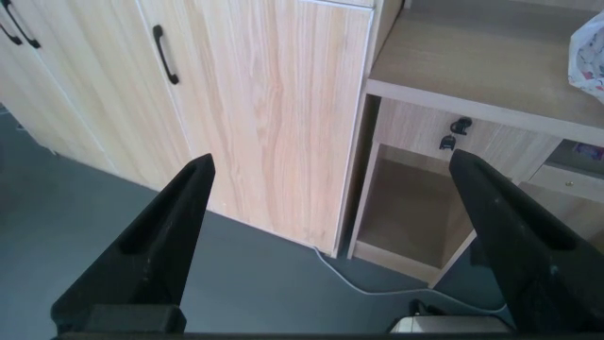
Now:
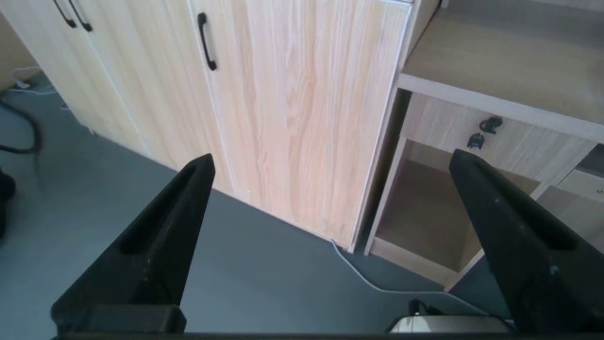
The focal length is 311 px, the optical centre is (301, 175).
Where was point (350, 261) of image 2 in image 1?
[334, 266]
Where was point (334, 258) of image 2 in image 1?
[317, 264]
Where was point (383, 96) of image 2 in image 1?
[353, 103]
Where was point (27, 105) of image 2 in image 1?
out of view
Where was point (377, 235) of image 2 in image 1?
[358, 239]
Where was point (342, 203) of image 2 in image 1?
[320, 210]
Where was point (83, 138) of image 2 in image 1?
[44, 159]
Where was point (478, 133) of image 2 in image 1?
[449, 135]
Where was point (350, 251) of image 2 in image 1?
[333, 256]
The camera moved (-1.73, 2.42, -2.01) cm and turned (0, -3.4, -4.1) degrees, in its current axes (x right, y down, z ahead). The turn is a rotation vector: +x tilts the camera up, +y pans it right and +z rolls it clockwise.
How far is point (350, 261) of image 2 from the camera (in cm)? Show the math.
Same point in image 1: (334, 266)
Lens distortion: small
Corrected for the turn = (334, 266) rotated by (0, 3.4, 4.1) degrees = (346, 269)
Parallax in y = 269 - 261 = 8 px, too small to triangulate
Estimated depth ≈ 104.1 cm
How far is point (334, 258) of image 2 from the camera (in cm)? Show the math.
Same point in image 1: (317, 264)
Lens distortion: small
Corrected for the turn = (317, 264) rotated by (0, 3.4, 4.1) degrees = (329, 266)
Parallax in y = 266 - 258 = 8 px, too small to triangulate
Estimated depth ≈ 104.6 cm
